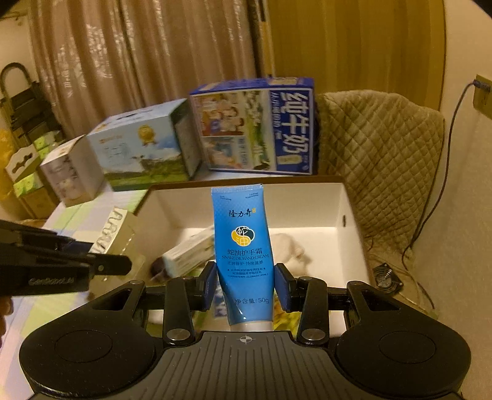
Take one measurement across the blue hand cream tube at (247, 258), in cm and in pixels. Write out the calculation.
Physical size: about 3.6 cm
Endpoints: (216, 261), (272, 256)
Size in the image = sqrt((272 - 216)^2 + (261 - 256)^2) = 56 px
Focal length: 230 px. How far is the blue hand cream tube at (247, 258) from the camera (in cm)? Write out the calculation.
Distance from the camera = focal length * physical size / size in the image = 230 * 3.6 / 56 = 14.8 cm
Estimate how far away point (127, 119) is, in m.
0.493
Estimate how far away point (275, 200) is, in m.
0.387
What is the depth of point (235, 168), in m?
0.590
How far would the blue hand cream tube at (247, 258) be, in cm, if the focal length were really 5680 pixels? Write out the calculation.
Distance from the camera = focal length * physical size / size in the image = 5680 * 3.6 / 56 = 365.1 cm
